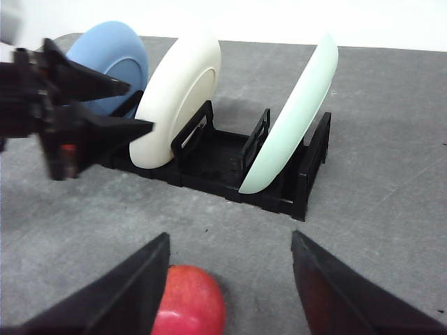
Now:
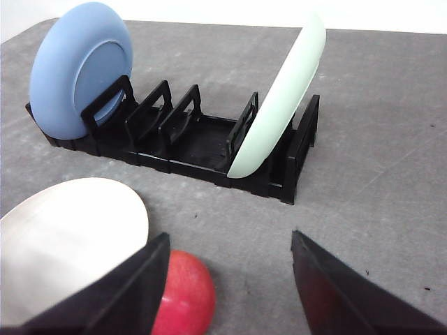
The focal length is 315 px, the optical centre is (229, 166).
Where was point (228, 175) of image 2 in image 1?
[240, 190]
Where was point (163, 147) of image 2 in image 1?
[175, 161]
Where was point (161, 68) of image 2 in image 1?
hidden
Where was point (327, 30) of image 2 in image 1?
[338, 47]
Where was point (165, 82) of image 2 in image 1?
hidden
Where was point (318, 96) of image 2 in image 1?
[329, 114]
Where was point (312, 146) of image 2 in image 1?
[323, 162]
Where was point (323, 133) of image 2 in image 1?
[334, 150]
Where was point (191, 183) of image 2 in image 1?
[202, 197]
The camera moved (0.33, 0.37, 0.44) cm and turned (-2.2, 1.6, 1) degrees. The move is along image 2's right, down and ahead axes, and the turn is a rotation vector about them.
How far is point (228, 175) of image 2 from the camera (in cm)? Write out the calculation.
Same point in image 1: (240, 190)
Lens distortion: small
Without the rotation = (240, 190) rotated by (2.2, -1.6, -1) degrees = (231, 178)
Parallax in x = 231 - 228 = 3 px, too small to triangulate
Depth ≈ 33.3 cm
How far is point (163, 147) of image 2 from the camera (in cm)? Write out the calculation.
Same point in image 1: (175, 161)
Lens distortion: small
Without the rotation = (175, 161) rotated by (2.2, -1.6, -1) degrees = (166, 150)
Parallax in x = 166 - 163 = 3 px, too small to triangulate
Depth ≈ 40.9 cm
